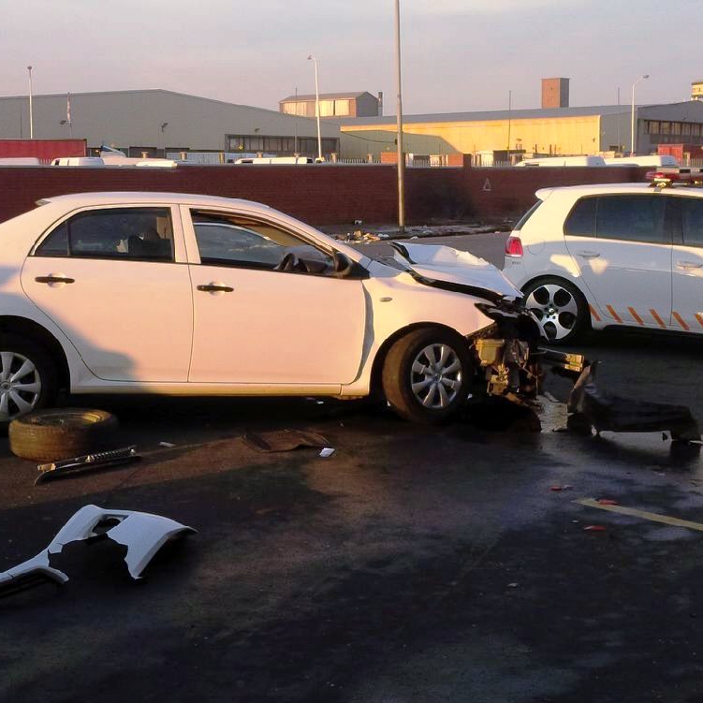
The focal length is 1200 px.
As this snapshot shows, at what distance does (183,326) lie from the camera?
8.06 meters

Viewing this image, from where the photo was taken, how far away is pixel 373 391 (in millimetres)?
8463

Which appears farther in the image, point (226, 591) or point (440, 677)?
point (226, 591)

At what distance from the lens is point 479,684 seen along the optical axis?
444cm

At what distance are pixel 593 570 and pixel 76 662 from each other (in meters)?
2.43

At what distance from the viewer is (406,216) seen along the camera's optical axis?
4018 centimetres

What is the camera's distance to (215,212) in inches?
328

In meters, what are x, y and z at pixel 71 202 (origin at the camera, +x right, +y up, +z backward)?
(-1.95, 1.04, -8.27)

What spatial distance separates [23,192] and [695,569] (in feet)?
88.8

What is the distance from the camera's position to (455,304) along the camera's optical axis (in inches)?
332

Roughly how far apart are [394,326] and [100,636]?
396 centimetres

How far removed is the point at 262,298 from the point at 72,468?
1800 mm

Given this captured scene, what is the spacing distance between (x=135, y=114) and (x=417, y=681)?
70.1 metres

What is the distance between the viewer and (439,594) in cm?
534

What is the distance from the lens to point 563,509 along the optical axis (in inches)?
262

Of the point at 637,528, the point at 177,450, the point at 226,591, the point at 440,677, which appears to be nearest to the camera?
the point at 440,677

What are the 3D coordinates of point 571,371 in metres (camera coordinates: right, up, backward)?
(1.66, -0.14, -9.12)

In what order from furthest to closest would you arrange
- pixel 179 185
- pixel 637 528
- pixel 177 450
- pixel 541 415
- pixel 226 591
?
pixel 179 185 > pixel 541 415 > pixel 177 450 > pixel 637 528 > pixel 226 591

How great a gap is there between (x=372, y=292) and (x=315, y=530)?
2522 mm

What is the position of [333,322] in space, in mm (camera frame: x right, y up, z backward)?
(-123, 201, -8289)

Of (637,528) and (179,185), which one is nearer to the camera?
(637,528)

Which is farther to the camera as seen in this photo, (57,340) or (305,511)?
(57,340)

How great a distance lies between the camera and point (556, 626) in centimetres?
499
